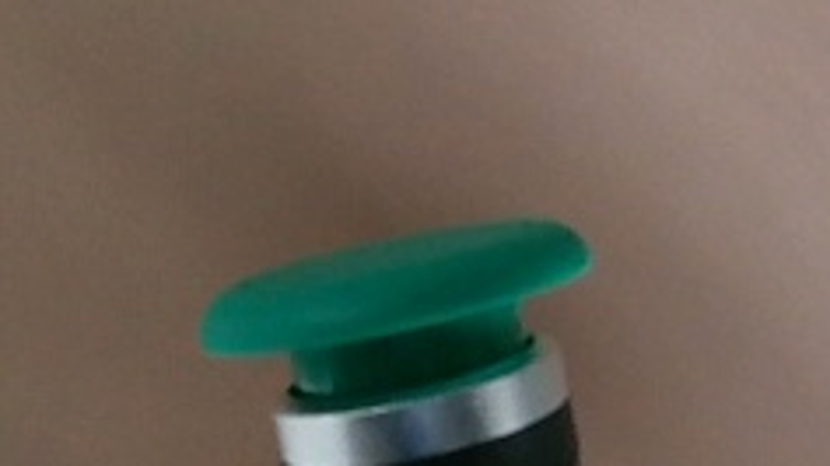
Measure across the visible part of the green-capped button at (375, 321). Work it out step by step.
True span ~ 3.8 cm
Edges: (214, 357), (577, 278)
Span in pixels = sqrt((577 - 214)**2 + (357 - 278)**2) = 371 px
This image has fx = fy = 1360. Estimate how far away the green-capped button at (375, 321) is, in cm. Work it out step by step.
Depth = focal length * true span / span in pixels = 1360 * 3.8 / 371 = 13.9 cm
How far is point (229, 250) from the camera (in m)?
0.349
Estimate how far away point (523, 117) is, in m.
0.345
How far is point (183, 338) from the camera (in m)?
0.352
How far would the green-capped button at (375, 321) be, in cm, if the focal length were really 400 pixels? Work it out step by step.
Depth = focal length * true span / span in pixels = 400 * 3.8 / 371 = 4.1 cm
